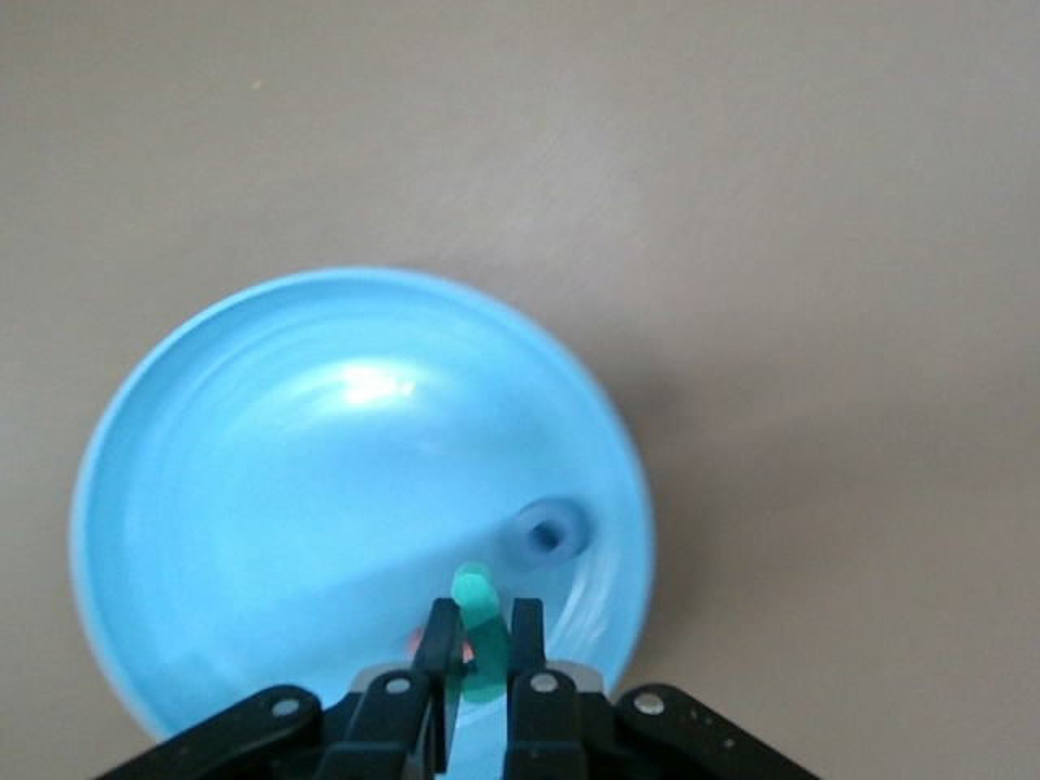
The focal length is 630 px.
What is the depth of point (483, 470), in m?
0.231
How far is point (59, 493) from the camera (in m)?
0.236
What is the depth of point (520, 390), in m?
0.222
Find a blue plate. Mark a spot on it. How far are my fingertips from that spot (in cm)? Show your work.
Where the fingertips would meet: pixel (485, 635), depth ≈ 16.4 cm
Blue plate: pixel (345, 434), depth ≈ 22.9 cm
Forward = object depth − fingertip depth = 22.9 − 16.4 = 6.5 cm
Right of the fingertips ≈ -5.5 cm
Down from the fingertips ≈ -4.9 cm
Straight-line distance = √(forward² + right² + down²) = √(6.5² + (-5.5)² + (-4.9)²) = 9.8 cm
